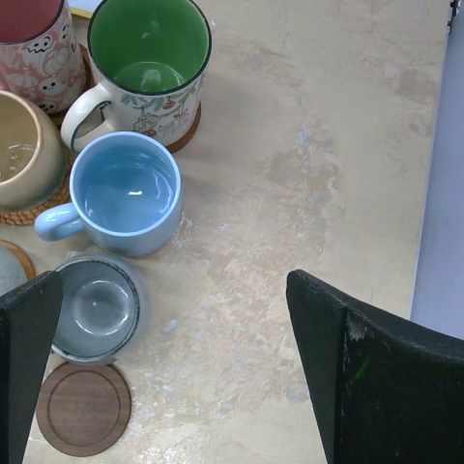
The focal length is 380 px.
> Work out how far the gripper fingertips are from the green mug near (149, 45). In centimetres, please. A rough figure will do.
~31 cm.
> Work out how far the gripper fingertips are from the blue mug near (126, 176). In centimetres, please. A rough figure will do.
~26 cm.
